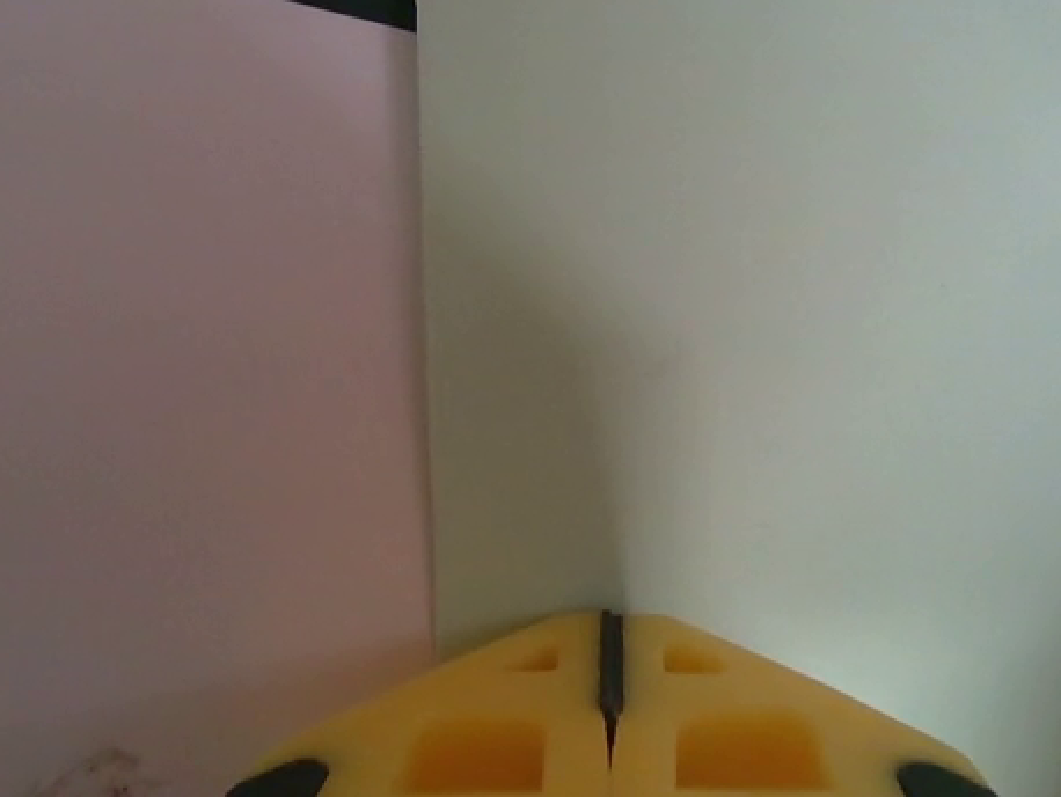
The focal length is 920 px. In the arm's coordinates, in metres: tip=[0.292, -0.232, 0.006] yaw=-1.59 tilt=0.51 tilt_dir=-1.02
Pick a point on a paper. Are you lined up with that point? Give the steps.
Paper: at (788, 230)
Going straight down, the gripper lands at: (606, 653)
Gap right in the picture ≈ 0.020 m
Gap up in the picture ≈ 0.043 m
Picture right, in the arm's axes = (cos(yaw), sin(yaw)) = (cos(-1.59), sin(-1.59)) = (-0.019, -1.000)
Picture up, in the arm's axes = (-sin(yaw), cos(yaw)) = (1.000, -0.019)
Move = gap right × picture right + gap up × picture up = 0.020 × (-0.019, -1.000) + 0.043 × (1.000, -0.019) = (0.043, -0.021) m
Target = tip + move = (0.292, -0.232) + (0.043, -0.021) = (0.335, -0.253) m
Length of the move = √(0.043² + (-0.021)²) = 0.048 m
Lined up (within 0.02 m)? 0.048 ≥ 0.02, so no
